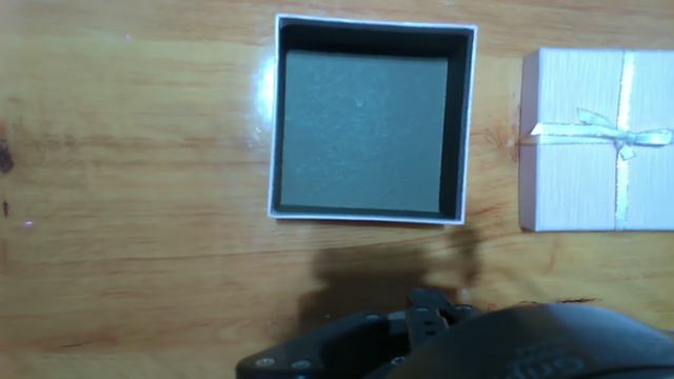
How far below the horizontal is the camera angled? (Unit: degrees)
86 deg
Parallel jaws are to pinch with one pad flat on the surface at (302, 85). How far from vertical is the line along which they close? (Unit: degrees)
1 deg
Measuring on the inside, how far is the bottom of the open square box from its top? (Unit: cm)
7 cm
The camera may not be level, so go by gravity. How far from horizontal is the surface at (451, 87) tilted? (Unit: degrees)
89 deg
